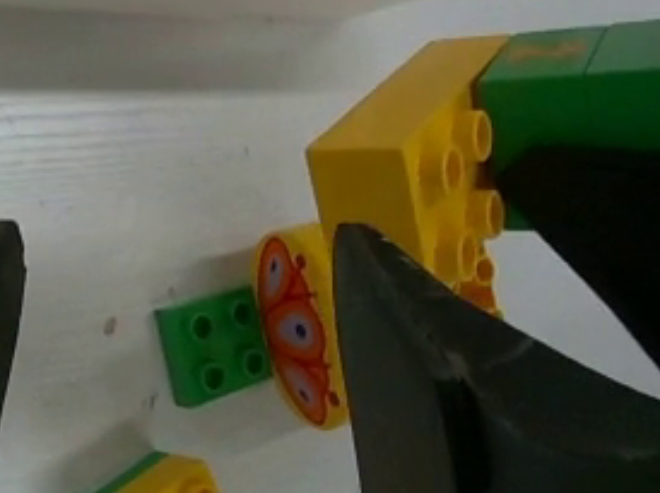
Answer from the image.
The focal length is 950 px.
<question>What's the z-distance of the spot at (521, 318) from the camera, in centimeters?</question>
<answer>40.6 cm</answer>
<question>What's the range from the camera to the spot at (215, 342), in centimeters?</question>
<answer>29.7 cm</answer>
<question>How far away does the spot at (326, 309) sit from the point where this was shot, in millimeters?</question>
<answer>282 mm</answer>
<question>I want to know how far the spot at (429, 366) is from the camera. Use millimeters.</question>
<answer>91 mm</answer>
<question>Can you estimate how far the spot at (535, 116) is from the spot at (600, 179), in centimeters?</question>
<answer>1.6 cm</answer>
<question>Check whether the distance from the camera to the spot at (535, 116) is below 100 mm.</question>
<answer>Nope</answer>
